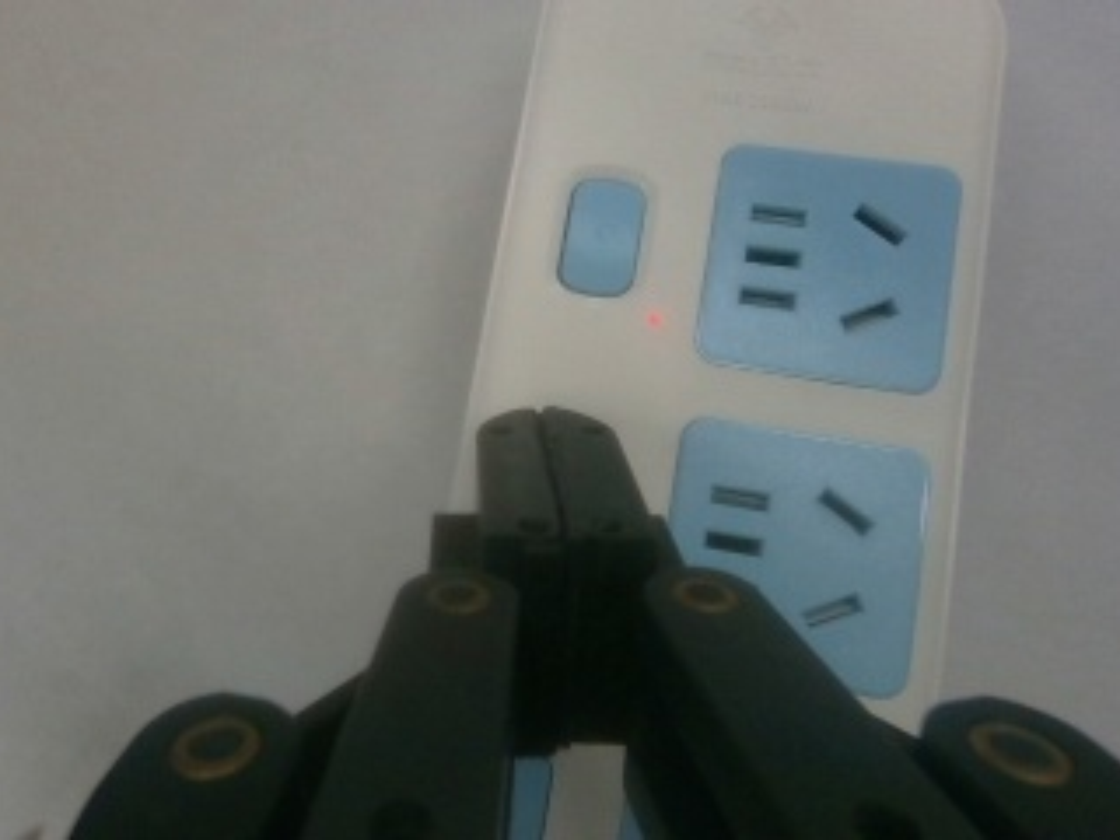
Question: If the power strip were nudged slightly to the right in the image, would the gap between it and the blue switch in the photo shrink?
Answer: No

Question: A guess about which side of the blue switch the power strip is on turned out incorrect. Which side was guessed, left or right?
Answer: Left

